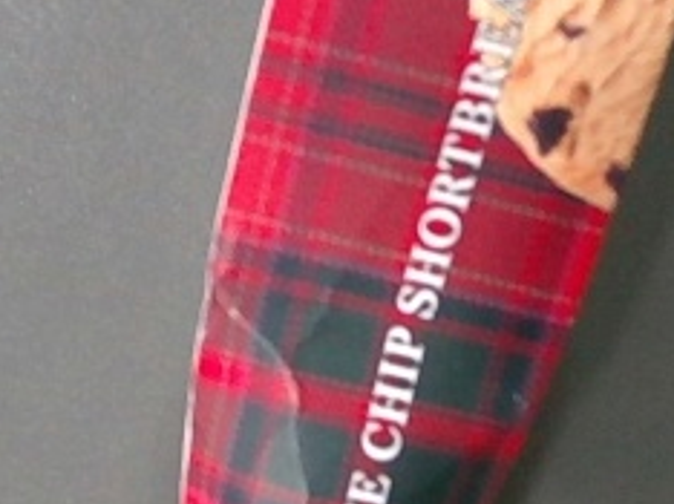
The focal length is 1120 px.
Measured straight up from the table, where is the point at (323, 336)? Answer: Its height is 0.088 m.
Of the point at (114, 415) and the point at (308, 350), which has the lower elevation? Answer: It's the point at (114, 415).
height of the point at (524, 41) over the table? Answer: Its height is 0.086 m.
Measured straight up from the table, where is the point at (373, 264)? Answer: Its height is 0.088 m.
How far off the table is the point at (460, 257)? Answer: Its height is 0.087 m.
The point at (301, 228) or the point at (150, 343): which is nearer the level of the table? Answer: The point at (150, 343) is lower.
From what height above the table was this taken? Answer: The camera is at 0.199 m.
